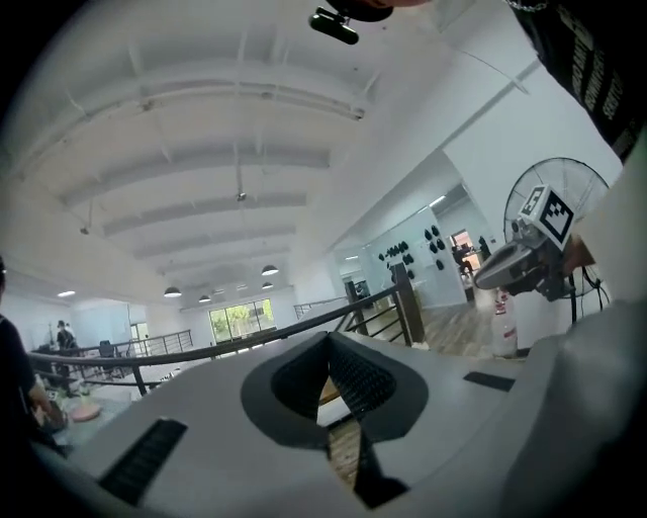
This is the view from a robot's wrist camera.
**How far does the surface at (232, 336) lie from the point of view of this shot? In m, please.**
5.43 meters

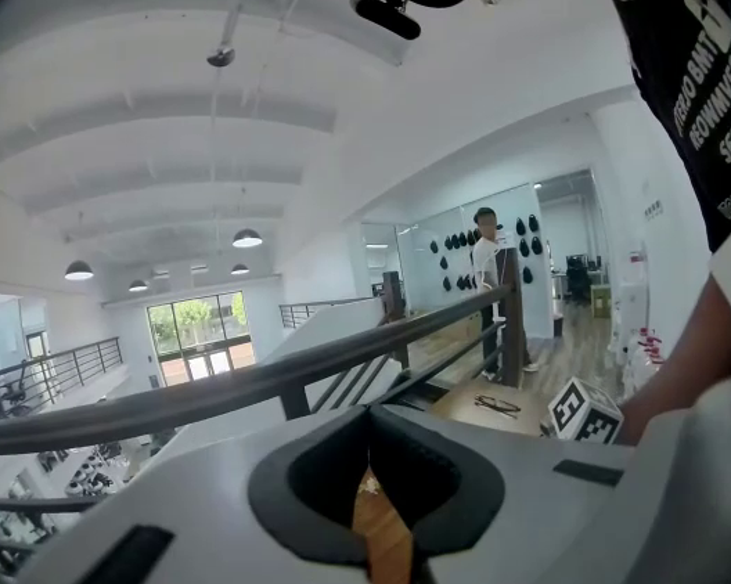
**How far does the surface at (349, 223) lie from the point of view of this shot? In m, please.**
3.39 meters

